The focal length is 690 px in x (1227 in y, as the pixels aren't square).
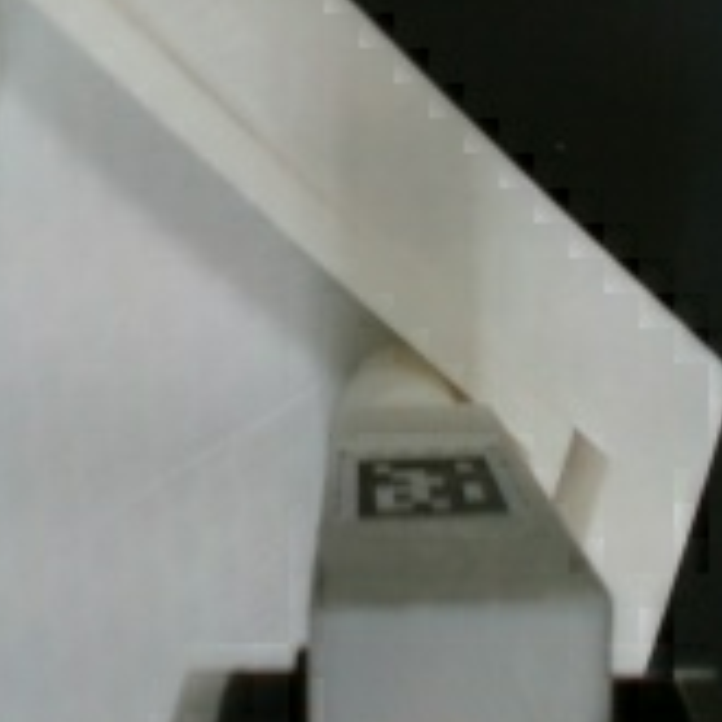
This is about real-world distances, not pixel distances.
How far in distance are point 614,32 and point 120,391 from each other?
122mm

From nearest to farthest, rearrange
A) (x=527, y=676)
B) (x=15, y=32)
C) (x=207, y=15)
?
(x=527, y=676) → (x=207, y=15) → (x=15, y=32)

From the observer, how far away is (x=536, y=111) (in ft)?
0.516

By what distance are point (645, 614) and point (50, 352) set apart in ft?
0.438

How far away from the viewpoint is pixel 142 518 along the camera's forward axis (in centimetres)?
16.3

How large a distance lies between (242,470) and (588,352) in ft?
0.259

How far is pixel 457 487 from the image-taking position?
0.091 metres

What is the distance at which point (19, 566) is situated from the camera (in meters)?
0.164

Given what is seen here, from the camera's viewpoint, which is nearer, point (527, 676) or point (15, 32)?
point (527, 676)

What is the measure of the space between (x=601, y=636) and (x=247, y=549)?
109mm

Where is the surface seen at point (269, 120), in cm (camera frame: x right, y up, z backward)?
(-1.7, 2.5, -12.8)

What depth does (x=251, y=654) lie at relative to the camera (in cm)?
16.7

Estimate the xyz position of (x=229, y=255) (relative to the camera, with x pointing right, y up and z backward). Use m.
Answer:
(-0.029, 0.013, -0.157)

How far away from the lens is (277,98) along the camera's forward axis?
0.420 ft

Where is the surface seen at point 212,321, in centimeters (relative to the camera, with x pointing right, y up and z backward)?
(-3.4, 0.5, -15.8)

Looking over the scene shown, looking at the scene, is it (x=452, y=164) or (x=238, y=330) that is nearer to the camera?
(x=452, y=164)

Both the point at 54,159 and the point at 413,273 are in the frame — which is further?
the point at 54,159

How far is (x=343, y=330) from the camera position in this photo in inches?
6.27

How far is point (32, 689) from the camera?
0.167 meters

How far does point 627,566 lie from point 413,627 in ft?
0.297

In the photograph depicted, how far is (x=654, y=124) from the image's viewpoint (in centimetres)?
15.8

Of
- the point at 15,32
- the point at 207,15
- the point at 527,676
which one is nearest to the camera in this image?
the point at 527,676
